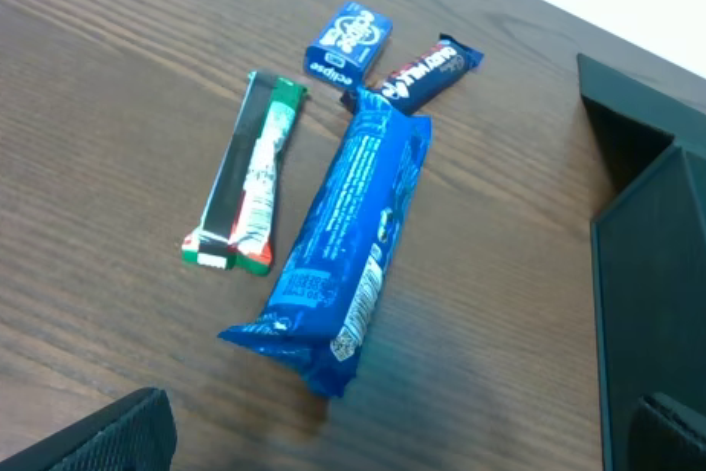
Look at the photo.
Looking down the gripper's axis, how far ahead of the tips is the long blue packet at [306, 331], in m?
About 0.080m.

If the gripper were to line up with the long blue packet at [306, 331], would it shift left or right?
The answer is left.

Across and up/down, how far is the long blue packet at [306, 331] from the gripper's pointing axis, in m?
It's 0.033m left and 0.039m down.

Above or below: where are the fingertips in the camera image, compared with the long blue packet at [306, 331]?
In the camera image, the fingertips are below the long blue packet at [306, 331].

